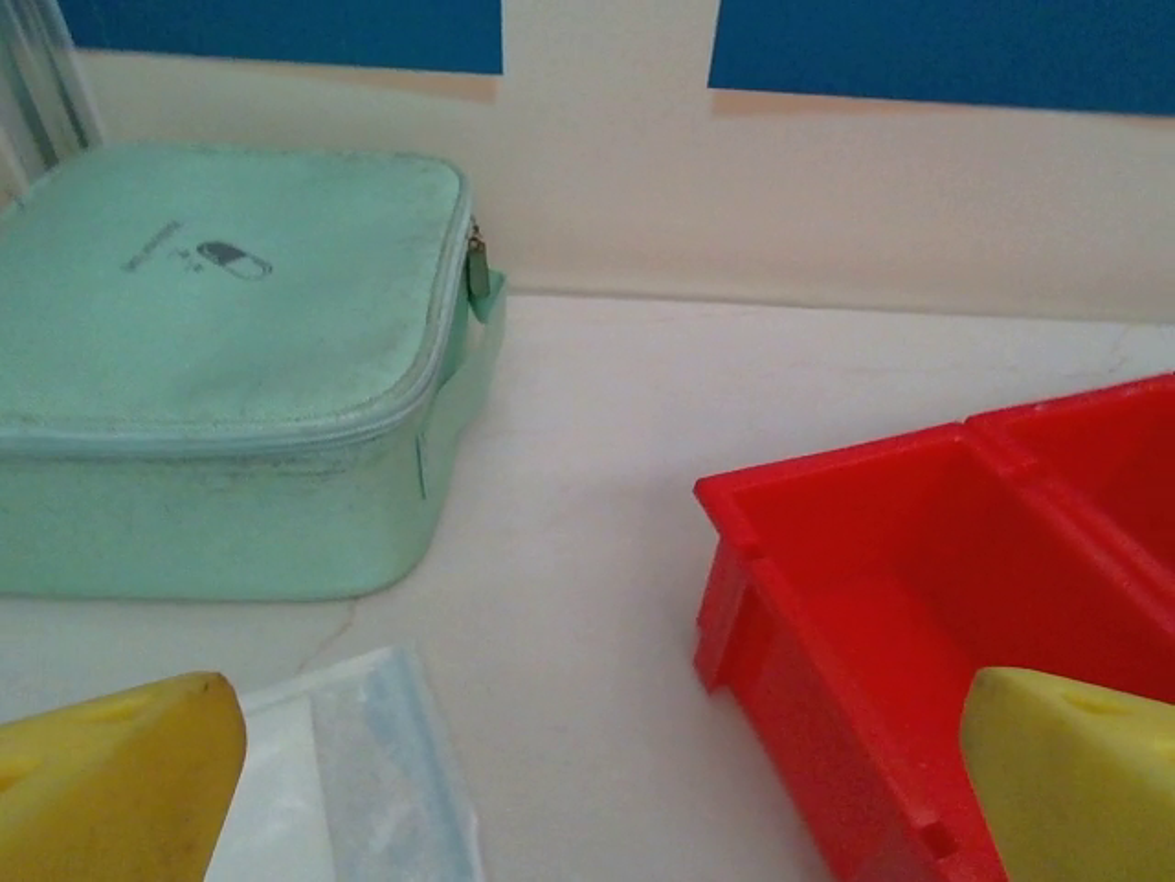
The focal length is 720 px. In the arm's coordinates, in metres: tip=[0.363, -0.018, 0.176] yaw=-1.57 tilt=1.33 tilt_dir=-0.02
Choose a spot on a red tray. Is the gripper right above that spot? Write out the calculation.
Red tray: pixel (891, 568)
Where the gripper would land: below the picture
Offset right in the picture ≈ 0.142 m
Offset up in the picture ≈ 0.161 m
Picture right, in the arm's axes = (cos(yaw), sin(yaw)) = (cos(-1.57), sin(-1.57)) = (0.001, -1.000)
Picture up, in the arm's axes = (-sin(yaw), cos(yaw)) = (1.000, 0.001)
Move = offset right * picture right + offset up * picture up = 0.142 * (0.001, -1.000) + 0.161 * (1.000, 0.001) = (0.161, -0.142) m
Goal = tip + move = (0.363, -0.018) + (0.161, -0.142) = (0.524, -0.160) m
Distance to move = sqrt(0.161^2 + (-0.142)^2) = 0.215 m
Lined up (within 0.02 m)? 0.215 >= 0.02, so no
